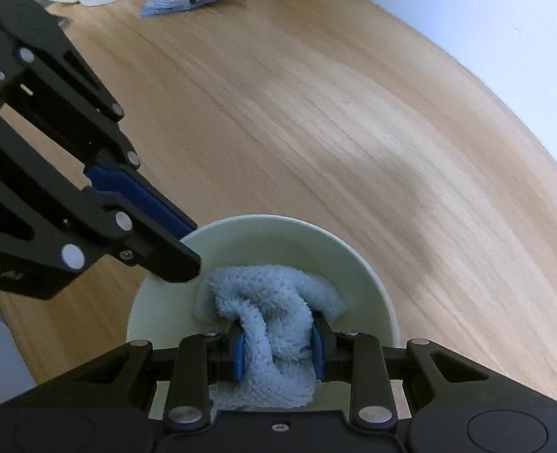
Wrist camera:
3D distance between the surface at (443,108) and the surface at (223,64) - 22.0 centimeters
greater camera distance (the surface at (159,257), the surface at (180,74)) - the surface at (180,74)
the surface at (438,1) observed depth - 24.9 centimeters
